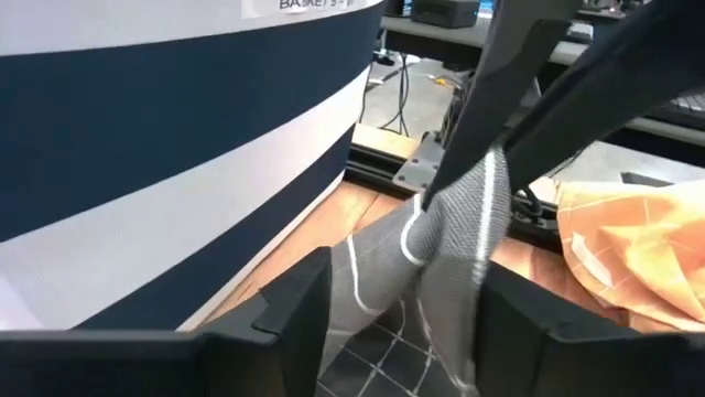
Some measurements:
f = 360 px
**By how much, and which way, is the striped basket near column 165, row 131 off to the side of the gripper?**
0.099 m to the left

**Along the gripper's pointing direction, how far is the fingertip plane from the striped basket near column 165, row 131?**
0.070 m

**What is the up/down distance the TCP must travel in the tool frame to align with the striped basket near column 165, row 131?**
0.030 m up

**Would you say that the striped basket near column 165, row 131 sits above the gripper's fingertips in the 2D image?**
yes

